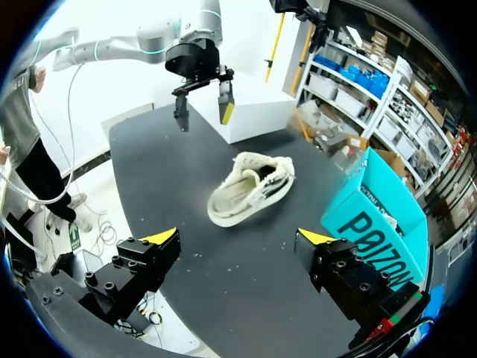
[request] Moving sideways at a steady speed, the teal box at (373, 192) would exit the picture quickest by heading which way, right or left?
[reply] right
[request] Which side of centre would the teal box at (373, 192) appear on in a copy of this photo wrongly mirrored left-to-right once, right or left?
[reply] left
